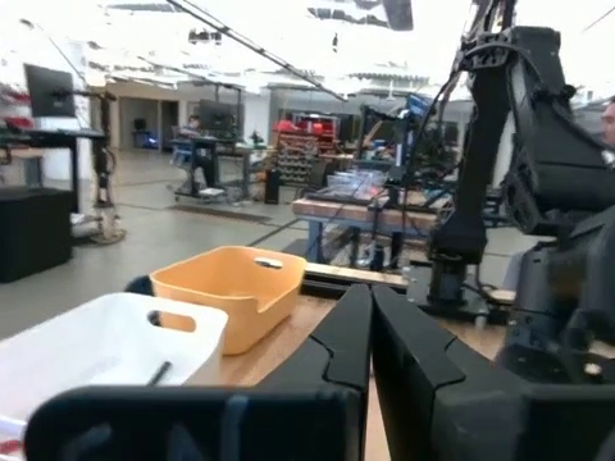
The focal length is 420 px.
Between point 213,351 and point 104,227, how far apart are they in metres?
4.016

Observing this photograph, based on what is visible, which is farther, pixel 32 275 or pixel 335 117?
pixel 335 117

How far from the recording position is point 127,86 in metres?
5.274

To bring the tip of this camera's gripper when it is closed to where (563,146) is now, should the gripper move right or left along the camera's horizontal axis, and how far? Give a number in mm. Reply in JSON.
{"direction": "right", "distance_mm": 206}

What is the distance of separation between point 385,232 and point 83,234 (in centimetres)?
324.5

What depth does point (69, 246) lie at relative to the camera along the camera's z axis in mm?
3389

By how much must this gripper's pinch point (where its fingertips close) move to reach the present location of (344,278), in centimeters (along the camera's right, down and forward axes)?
(4.9, 6.7, 64.1)

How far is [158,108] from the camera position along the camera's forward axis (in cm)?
551.1

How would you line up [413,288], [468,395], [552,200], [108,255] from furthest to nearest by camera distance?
1. [108,255]
2. [413,288]
3. [552,200]
4. [468,395]

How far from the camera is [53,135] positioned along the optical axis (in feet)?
12.458

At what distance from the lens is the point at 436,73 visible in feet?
16.014

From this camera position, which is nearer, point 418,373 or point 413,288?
point 418,373

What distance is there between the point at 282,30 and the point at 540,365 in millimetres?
5432

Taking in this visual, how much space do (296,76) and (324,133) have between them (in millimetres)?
783

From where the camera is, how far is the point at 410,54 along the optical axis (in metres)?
4.880

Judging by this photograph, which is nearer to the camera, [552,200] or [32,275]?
[552,200]

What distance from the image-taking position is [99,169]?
14.248 ft

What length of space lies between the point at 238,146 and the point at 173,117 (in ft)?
3.058

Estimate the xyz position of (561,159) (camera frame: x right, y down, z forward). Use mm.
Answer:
(218, -61, 338)

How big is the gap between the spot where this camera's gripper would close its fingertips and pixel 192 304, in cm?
35.8

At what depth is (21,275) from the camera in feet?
9.855

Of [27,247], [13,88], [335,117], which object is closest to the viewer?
[27,247]

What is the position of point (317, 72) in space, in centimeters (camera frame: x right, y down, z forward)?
(12.8, -195.8, 514.9)

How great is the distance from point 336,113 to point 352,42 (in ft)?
2.787

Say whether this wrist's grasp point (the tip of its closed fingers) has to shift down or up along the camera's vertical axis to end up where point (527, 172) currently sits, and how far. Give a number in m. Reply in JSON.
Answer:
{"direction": "up", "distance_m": 0.071}

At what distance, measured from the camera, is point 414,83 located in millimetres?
4978

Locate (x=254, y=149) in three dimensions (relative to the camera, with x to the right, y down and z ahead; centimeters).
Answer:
(-68.1, -106.2, 549.7)
